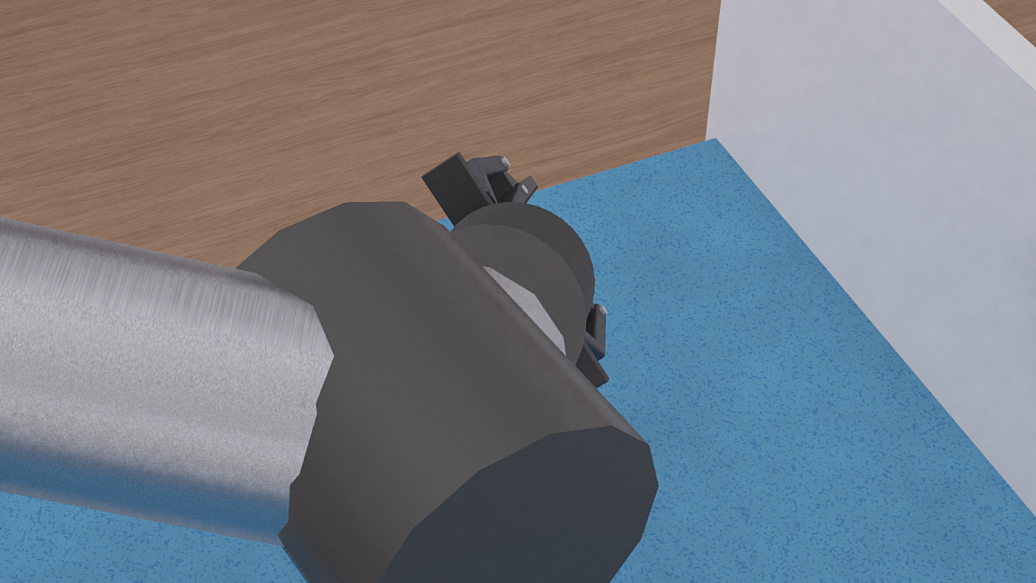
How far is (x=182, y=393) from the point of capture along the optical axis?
475 mm

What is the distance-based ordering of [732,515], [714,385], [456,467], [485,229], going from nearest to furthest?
[456,467] < [485,229] < [732,515] < [714,385]

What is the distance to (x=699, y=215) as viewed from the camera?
3.425ft

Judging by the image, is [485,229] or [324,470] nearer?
[324,470]

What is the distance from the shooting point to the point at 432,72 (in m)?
2.431

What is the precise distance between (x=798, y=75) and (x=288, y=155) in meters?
1.403

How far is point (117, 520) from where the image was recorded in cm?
87.4

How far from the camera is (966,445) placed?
91.6cm

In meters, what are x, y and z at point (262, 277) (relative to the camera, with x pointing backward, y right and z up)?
(-0.510, -0.076, 0.004)

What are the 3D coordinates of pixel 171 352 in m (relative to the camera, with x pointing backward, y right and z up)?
(-0.477, -0.097, -0.017)

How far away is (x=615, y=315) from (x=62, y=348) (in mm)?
543

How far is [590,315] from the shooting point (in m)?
0.769

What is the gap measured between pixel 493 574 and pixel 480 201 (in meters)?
0.253

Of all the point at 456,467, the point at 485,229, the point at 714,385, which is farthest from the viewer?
the point at 714,385

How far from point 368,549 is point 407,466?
0.025 m

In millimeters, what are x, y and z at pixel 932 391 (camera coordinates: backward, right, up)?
(-941, 228, -55)

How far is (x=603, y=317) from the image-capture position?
2.531 feet

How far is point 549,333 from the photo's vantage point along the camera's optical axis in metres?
0.570

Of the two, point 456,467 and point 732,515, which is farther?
point 732,515

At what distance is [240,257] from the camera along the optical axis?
2.155 meters

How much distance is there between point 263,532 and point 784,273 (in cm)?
56.6

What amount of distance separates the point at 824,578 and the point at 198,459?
1.497 feet
